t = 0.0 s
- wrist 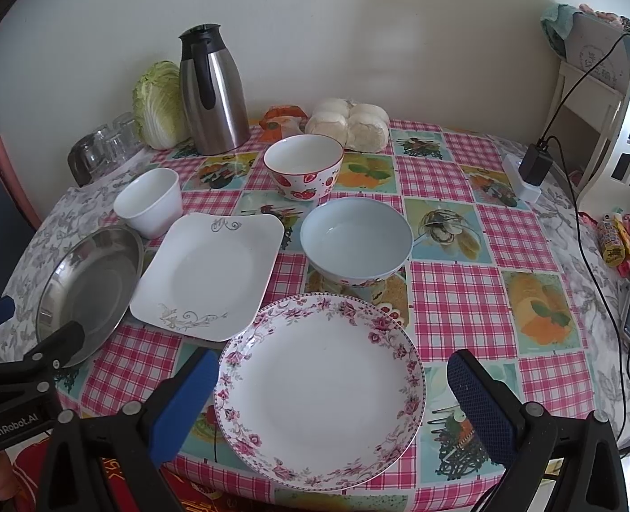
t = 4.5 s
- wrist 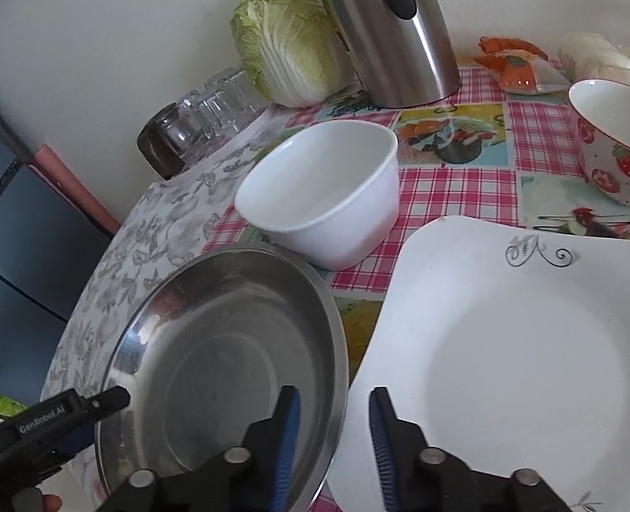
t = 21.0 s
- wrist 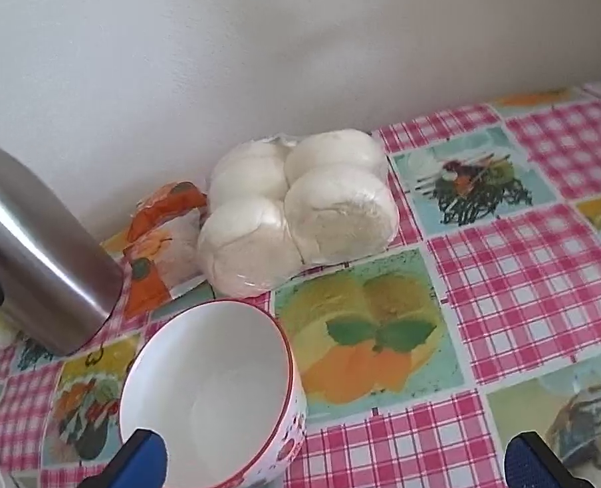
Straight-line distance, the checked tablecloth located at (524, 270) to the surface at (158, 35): 405 mm.
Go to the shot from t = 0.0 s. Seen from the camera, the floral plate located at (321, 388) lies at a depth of 228 mm.
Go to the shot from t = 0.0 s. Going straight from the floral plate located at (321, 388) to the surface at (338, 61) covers 641 mm.
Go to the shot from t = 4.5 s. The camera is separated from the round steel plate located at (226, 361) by 222 mm.
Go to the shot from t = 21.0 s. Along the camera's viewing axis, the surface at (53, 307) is 343 mm out.
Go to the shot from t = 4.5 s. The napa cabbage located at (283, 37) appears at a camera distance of 335 mm.
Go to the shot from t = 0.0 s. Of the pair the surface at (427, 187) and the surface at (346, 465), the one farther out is the surface at (427, 187).
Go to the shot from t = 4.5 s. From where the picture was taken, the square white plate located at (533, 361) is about 125 mm away.
